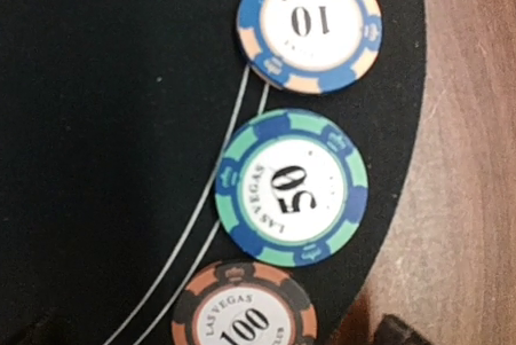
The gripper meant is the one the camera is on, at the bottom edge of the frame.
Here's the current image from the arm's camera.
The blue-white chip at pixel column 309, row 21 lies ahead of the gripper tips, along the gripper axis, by 4.0 centimetres.
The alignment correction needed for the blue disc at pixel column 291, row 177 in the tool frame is 1.8 centimetres to the right and 3.9 centimetres up.
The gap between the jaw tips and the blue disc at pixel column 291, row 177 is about 4.8 centimetres.
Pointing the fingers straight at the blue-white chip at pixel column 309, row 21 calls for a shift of 2.4 centimetres to the right and 7.6 centimetres up.
